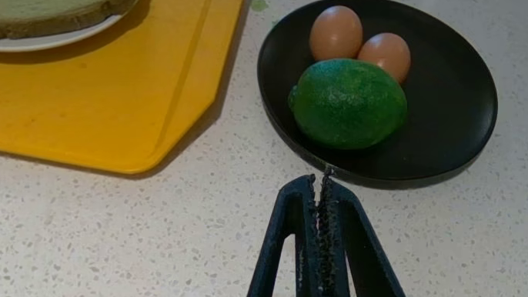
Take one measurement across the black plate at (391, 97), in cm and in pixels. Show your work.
Physical size: about 20.0 cm
Endpoints: (259, 53), (492, 131)
Size in the image = sqrt((492 - 259)^2 + (131 - 53)^2) = 246 px
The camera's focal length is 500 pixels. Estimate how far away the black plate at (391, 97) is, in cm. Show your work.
Distance from the camera = focal length * physical size / size in the image = 500 * 20.0 / 246 = 40.7 cm
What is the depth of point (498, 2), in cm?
49.9
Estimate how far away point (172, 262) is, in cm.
33.9
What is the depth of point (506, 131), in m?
0.422
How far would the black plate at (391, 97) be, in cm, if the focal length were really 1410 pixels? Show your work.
Distance from the camera = focal length * physical size / size in the image = 1410 * 20.0 / 246 = 114.6 cm
